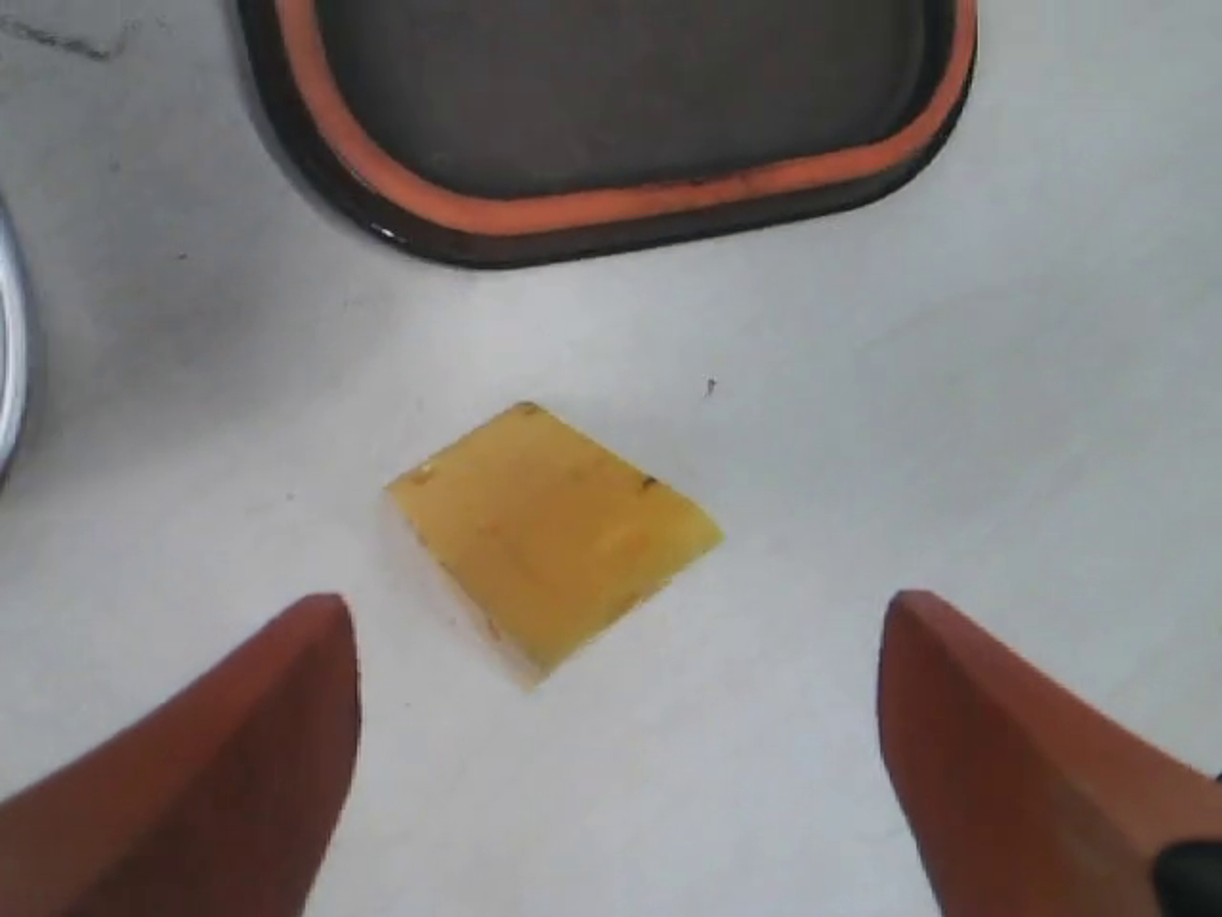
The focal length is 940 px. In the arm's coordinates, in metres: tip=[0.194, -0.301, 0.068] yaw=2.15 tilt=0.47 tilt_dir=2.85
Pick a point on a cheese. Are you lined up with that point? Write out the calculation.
Cheese: pixel (552, 541)
Going straight down, the gripper lands at: (603, 652)
Error right in the picture ≈ -0.002 m
Error up in the picture ≈ 0.012 m
Picture right, in the arm's axes = (cos(yaw), sin(yaw)) = (cos(2.15), sin(2.15)) = (-0.547, 0.837)
Picture up, in the arm's axes = (-sin(yaw), cos(yaw)) = (-0.837, -0.547)
Move = error right · picture right + error up · picture up = -0.002 · (-0.547, 0.837) + 0.012 · (-0.837, -0.547) = (-0.009, -0.008) m
New position = tip + move = (0.194, -0.301) + (-0.009, -0.008) = (0.185, -0.309) m
Length of the move = √((-0.009)² + (-0.008)²) = 0.012 m
Lined up (within 0.02 m)? 0.012 < 0.02, so yes
